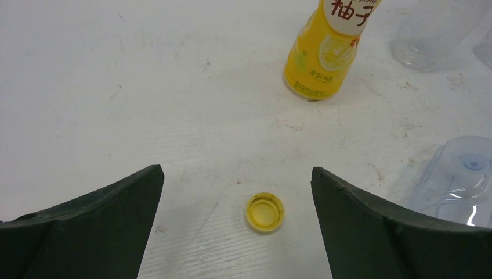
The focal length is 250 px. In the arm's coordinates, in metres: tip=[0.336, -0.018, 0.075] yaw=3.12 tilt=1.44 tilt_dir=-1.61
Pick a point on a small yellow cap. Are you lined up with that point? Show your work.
Small yellow cap: at (265, 206)
Where the gripper would land if it went straight down: (231, 206)
Error right in the image ~ 0.027 m
Error up in the image ~ 0.000 m
Image right, in the arm's axes = (cos(yaw), sin(yaw)) = (cos(3.12), sin(3.12)) = (-1.000, 0.022)
Image up, in the arm's axes = (-sin(yaw), cos(yaw)) = (-0.022, -1.000)
Move = error right * image right + error up * image up = 0.027 * (-1.000, 0.022) + 0.000 * (-0.022, -1.000) = (-0.027, 0.001) m
Target = tip + move = (0.336, -0.018) + (-0.027, 0.001) = (0.309, -0.017) m
Distance to move = sqrt((-0.027)**2 + 0.001**2) = 0.027 m
Lined up (within 0.02 m)? 0.027 >= 0.02, so no
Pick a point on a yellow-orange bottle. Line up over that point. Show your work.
Yellow-orange bottle: at (323, 52)
Where the gripper would land if it went straight down: (231, 206)
Error right in the image ~ 0.072 m
Error up in the image ~ 0.116 m
Image right, in the arm's axes = (cos(yaw), sin(yaw)) = (cos(3.12), sin(3.12)) = (-1.000, 0.022)
Image up, in the arm's axes = (-sin(yaw), cos(yaw)) = (-0.022, -1.000)
Move = error right * image right + error up * image up = 0.072 * (-1.000, 0.022) + 0.116 * (-0.022, -1.000) = (-0.075, -0.114) m
Target = tip + move = (0.336, -0.018) + (-0.075, -0.114) = (0.261, -0.132) m
Distance to move = sqrt((-0.075)**2 + (-0.114)**2) = 0.136 m
Already lined up (within 0.02 m)? 0.136 >= 0.02, so no
